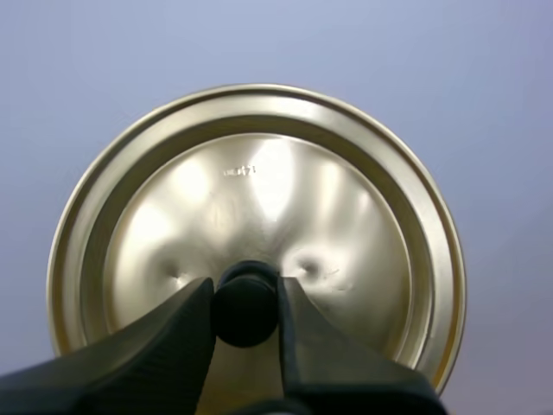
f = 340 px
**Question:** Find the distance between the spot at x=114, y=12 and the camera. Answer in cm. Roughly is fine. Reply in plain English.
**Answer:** The spot at x=114, y=12 has a depth from the camera of 27 cm.

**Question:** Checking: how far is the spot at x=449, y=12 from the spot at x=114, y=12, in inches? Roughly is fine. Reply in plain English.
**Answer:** The distance separating the spot at x=449, y=12 and the spot at x=114, y=12 is roughly 11 in.

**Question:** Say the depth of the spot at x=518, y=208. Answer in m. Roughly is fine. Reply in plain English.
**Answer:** Measured from the camera, the spot at x=518, y=208 is 0.28 m away.

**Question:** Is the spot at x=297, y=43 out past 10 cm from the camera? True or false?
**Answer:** true

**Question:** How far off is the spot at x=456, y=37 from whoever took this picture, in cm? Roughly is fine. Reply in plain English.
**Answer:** The depth of the spot at x=456, y=37 is 27 cm.

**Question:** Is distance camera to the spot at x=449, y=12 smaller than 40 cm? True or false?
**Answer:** true

